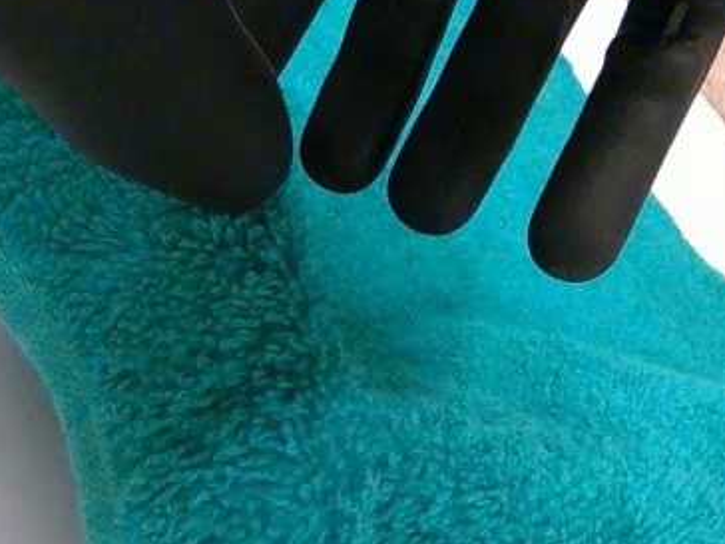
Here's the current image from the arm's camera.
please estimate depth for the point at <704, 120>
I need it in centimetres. 57 cm
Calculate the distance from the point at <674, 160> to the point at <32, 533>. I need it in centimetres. 42 cm
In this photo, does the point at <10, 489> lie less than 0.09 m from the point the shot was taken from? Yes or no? no
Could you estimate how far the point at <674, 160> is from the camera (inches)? 18 in
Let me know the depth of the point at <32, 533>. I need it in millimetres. 130 mm
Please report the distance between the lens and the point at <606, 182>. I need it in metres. 0.12 m
